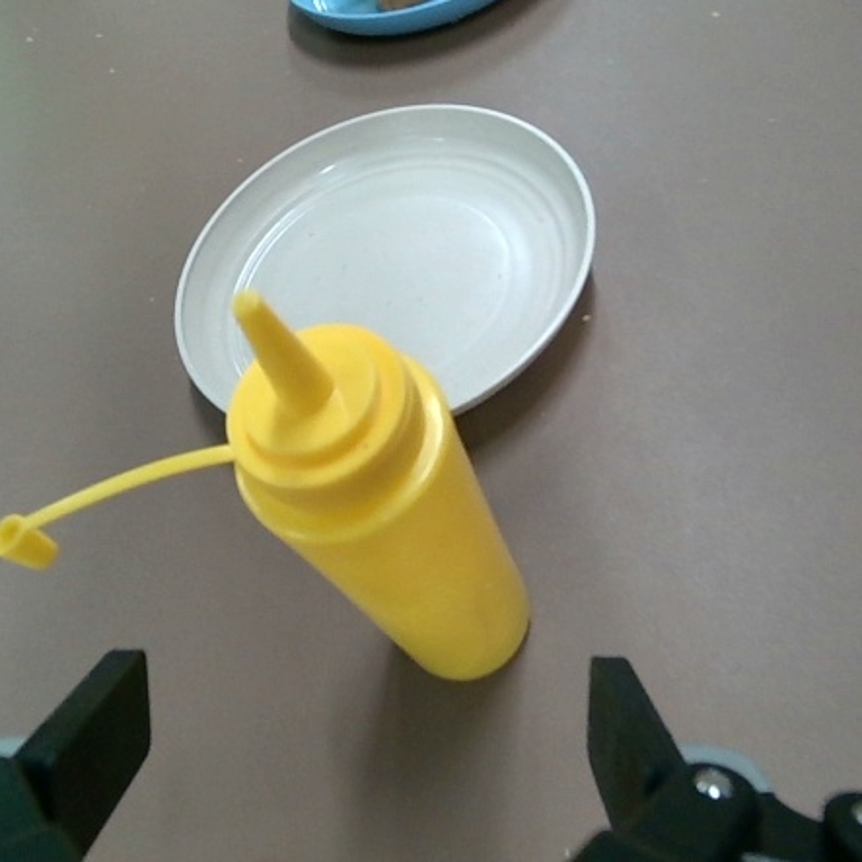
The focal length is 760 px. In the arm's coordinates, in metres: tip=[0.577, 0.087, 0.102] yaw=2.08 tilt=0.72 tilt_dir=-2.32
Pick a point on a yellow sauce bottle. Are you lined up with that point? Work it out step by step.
Yellow sauce bottle: at (353, 467)
Going straight down, the gripper lands at: (473, 737)
Offset right in the image ≈ 0.009 m (measured in the arm's xy plane; from this camera angle, the point appears left of the landing spot)
Offset up in the image ≈ 0.028 m
Image right, in the arm's axes = (cos(yaw), sin(yaw)) = (cos(2.08), sin(2.08)) = (-0.487, 0.873)
Image up, in the arm's axes = (-sin(yaw), cos(yaw)) = (-0.873, -0.487)
Move = offset right * image right + offset up * image up = 0.009 * (-0.487, 0.873) + 0.028 * (-0.873, -0.487) = (-0.029, -0.006) m
Goal = tip + move = (0.577, 0.087) + (-0.029, -0.006) = (0.548, 0.081) m
Length of the move = sqrt((-0.029)^2 + (-0.006)^2) = 0.030 m
Lined up (within 0.02 m)? 0.030 >= 0.02, so no
